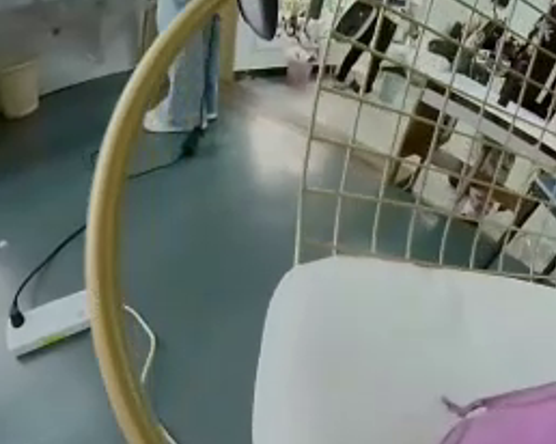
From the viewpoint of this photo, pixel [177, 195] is 114.2 cm away.
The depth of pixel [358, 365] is 17.7 cm.
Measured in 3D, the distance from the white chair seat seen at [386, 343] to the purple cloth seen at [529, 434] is 11.4 cm.
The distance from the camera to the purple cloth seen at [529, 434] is 8.7 cm.
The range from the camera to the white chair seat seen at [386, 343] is 19.7 cm.
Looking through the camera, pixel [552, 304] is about 24.2 cm away.
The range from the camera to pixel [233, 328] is 73.9 cm.
